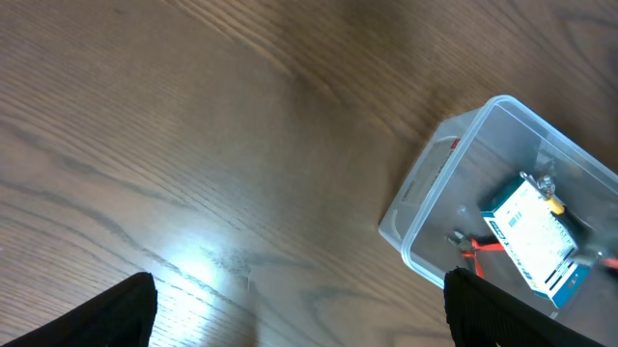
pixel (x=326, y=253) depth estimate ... 36.4 centimeters
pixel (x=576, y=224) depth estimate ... 40.1 centimeters
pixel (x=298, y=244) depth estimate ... 35.8 centimeters
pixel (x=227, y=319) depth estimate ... 34.9 centimeters
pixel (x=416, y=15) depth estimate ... 37.0 centimeters
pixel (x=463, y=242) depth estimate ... 39.0 centimeters
